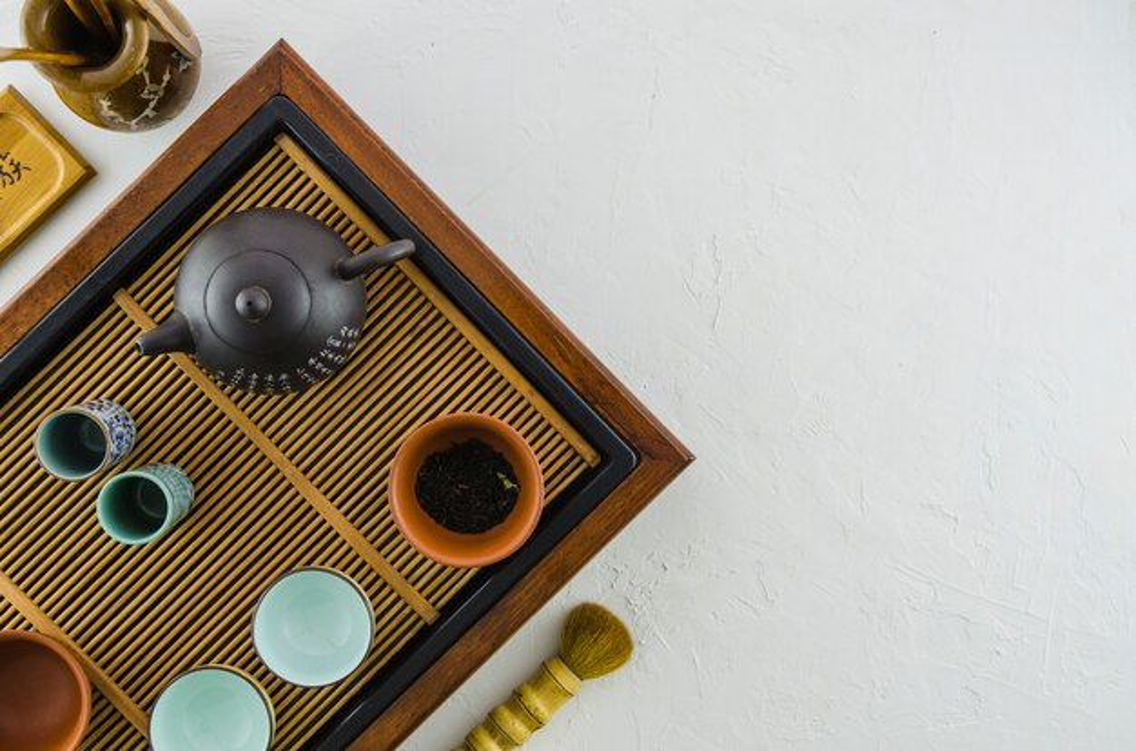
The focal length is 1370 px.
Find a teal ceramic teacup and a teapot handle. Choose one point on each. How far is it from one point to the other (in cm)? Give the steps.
Teal ceramic teacup: at (313, 626), depth: about 74.1 cm
Teapot handle: at (372, 258), depth: about 68.4 cm
Gap in the image plane: about 19.8 cm
Depth gap = 74.1 - 68.4 = 5.7 cm
Distance = sqrt(gap in the image plane^2 + depth gap^2) = sqrt(19.8^2 + 5.7^2) = 20.6 cm
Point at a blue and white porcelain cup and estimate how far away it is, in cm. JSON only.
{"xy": [84, 439], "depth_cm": 74.8}
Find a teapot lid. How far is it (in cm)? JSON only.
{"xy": [258, 302], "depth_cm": 65.9}
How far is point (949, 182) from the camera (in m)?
0.885
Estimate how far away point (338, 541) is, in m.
0.756
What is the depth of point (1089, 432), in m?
0.900
